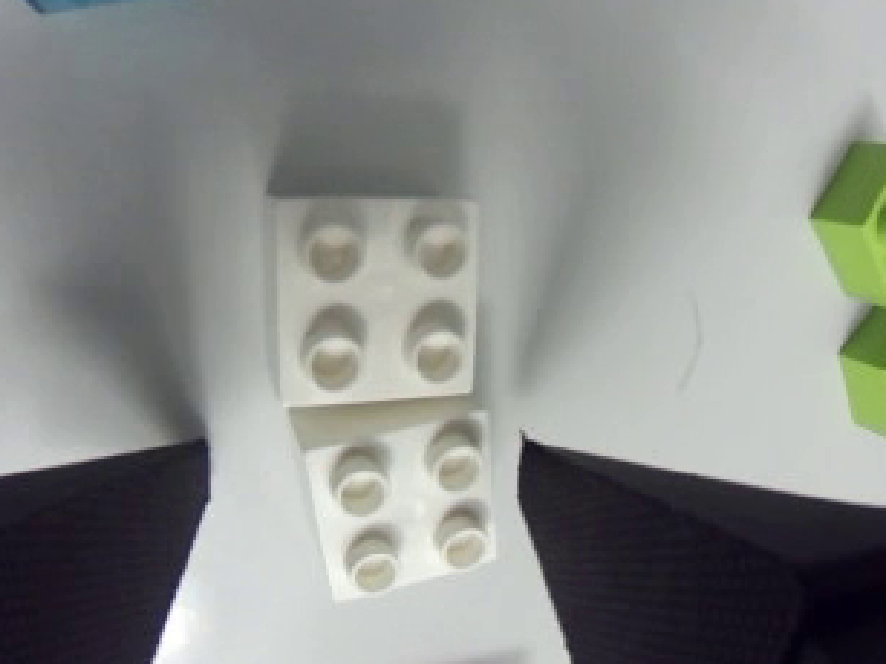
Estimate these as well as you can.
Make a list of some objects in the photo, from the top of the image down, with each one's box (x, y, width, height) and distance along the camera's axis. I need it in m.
1. white toy brick: [271, 199, 208, 208], 0.097 m
2. white toy brick: [303, 413, 193, 187], 0.105 m

